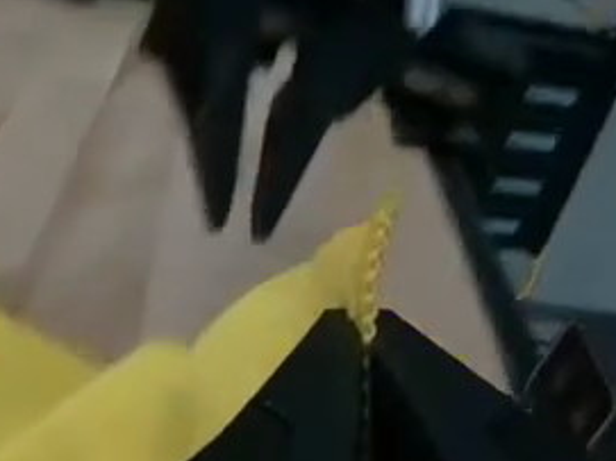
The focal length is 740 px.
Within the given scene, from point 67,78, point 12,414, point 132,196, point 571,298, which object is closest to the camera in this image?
point 12,414

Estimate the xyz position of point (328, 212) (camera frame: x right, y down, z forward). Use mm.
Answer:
(10, -9, 381)

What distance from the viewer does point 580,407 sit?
0.24 m

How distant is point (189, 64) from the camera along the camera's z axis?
0.24m

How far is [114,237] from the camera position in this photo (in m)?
0.33

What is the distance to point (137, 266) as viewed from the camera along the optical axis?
31.5cm

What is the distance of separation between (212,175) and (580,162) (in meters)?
0.51

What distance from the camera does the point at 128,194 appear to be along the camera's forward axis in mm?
358

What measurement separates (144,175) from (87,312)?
10.7 cm

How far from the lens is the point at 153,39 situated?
0.26m

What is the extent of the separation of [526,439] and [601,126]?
0.64 meters

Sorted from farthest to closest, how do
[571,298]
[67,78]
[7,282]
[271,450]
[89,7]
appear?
[571,298] > [89,7] > [67,78] > [7,282] > [271,450]

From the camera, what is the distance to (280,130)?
0.781 ft

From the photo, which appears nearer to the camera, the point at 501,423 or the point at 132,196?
the point at 501,423

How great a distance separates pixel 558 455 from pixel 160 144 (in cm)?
36.1

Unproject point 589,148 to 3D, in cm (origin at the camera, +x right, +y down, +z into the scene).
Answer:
(25.0, -7.3, 65.6)

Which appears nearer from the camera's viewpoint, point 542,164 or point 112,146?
point 112,146

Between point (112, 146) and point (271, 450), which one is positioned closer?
point (271, 450)

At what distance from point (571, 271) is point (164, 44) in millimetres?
1734

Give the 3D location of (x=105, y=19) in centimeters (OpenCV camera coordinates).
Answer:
(-15.0, -15.6, 53.9)

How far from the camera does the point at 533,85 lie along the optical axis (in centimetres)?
61.8

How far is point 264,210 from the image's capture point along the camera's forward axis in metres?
0.23

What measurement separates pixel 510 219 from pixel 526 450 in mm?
635
